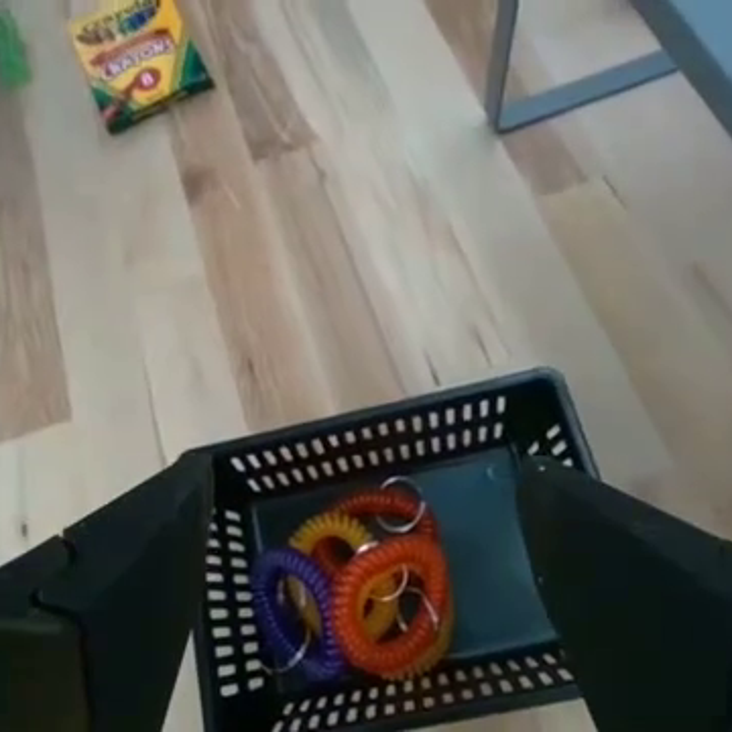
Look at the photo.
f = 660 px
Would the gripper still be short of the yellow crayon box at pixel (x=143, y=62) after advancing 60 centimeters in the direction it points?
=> No
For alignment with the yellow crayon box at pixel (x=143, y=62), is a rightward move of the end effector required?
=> No
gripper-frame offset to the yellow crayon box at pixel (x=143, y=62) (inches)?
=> 4.5 left, 3.6 up, 14.2 forward
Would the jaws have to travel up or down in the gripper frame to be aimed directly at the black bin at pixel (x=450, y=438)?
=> down
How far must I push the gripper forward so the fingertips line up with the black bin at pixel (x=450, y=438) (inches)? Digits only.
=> 6.3
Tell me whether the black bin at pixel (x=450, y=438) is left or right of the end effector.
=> right
